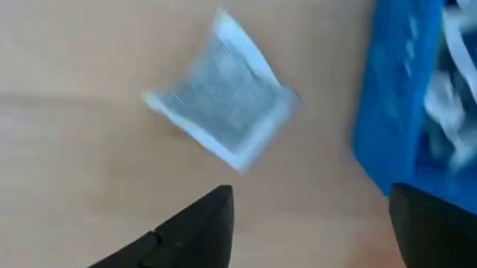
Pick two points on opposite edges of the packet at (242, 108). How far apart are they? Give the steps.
Physical span ≈ 4.5 cm
Edges: (194, 65), (273, 136)
Span in the image = sqrt((273 - 194)^2 + (136 - 65)^2) = 106 px
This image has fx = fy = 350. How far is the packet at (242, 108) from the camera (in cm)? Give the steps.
Distance from the camera = focal length * physical span / span in the image = 350 * 4.5 / 106 = 14.9 cm
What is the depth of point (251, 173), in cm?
15.9
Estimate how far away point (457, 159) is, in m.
0.163
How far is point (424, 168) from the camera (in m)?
0.164
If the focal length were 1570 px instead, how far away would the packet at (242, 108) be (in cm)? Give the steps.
Distance from the camera = focal length * physical span / span in the image = 1570 * 4.5 / 106 = 66.7 cm
